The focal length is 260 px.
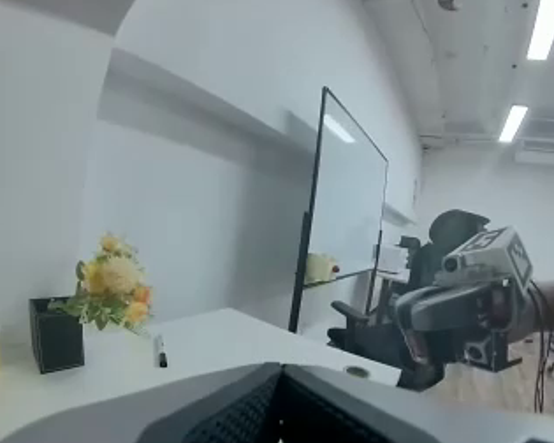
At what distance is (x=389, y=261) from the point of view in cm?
274.5

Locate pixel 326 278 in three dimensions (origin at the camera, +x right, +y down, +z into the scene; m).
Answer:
(0.207, 0.239, 1.083)

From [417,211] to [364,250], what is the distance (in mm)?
4086

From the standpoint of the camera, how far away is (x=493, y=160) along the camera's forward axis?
4483 mm

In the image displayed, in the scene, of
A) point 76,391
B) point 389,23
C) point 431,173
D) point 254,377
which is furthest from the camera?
point 431,173

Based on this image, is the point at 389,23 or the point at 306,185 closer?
the point at 306,185

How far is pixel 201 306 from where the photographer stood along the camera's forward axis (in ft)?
3.461

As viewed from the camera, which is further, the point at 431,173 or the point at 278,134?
the point at 431,173

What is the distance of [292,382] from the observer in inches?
3.64

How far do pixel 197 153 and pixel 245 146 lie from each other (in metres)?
0.271

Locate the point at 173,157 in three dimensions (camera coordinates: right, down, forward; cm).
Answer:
(-36.4, -22.9, 89.2)

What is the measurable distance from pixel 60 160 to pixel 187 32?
537 millimetres

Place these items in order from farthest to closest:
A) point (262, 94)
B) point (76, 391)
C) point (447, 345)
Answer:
point (262, 94) → point (76, 391) → point (447, 345)

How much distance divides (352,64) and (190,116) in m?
1.508

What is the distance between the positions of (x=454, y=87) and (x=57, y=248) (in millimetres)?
4686

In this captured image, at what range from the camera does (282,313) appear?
1.576m

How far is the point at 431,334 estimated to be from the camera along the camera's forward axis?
0.794 ft

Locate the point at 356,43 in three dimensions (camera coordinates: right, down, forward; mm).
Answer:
(632, -1452, 1894)

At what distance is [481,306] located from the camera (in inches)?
8.32

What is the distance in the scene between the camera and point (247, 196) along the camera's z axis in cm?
122.4

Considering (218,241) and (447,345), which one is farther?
(218,241)

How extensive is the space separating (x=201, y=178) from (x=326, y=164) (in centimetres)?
55.7

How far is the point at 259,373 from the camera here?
9.5cm
